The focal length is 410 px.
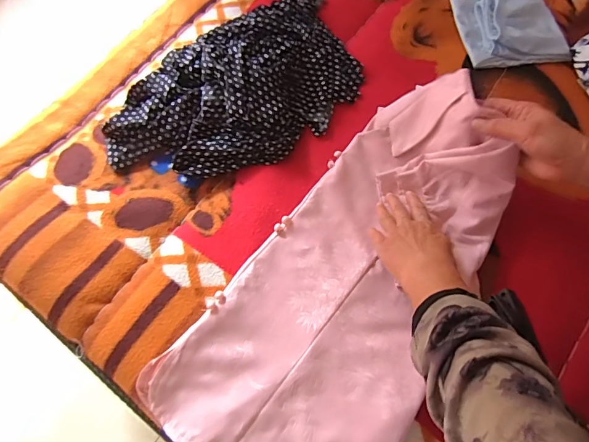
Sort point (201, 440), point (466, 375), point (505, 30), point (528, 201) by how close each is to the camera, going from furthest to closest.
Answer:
1. point (505, 30)
2. point (528, 201)
3. point (201, 440)
4. point (466, 375)

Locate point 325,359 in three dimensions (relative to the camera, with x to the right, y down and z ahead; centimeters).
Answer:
(3.5, 15.1, 45.7)

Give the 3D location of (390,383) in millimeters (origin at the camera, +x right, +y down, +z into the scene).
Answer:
(103, 172, 440)

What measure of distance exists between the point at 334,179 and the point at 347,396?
0.253 meters

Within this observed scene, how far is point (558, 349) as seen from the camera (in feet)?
1.478

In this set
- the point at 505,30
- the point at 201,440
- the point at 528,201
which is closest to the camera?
the point at 201,440

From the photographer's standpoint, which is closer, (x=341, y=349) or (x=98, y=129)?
(x=341, y=349)

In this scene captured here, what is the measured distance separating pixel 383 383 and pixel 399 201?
20.5cm

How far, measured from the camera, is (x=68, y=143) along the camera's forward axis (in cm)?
59.5

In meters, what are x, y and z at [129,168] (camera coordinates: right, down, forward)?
(-0.226, -0.074, 0.567)

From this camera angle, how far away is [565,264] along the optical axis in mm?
486

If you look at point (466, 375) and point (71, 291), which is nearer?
point (466, 375)

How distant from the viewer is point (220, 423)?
0.441 metres

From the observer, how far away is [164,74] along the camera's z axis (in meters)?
0.590

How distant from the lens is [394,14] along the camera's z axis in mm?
634

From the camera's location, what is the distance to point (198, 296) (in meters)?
0.499

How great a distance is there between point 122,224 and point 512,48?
608mm

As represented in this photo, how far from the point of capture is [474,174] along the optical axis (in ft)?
1.495

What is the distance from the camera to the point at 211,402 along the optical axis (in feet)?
1.491

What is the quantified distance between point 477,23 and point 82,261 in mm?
658

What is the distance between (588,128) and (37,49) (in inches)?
64.58

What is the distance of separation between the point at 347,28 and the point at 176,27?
0.936 ft

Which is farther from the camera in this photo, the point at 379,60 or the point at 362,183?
the point at 379,60
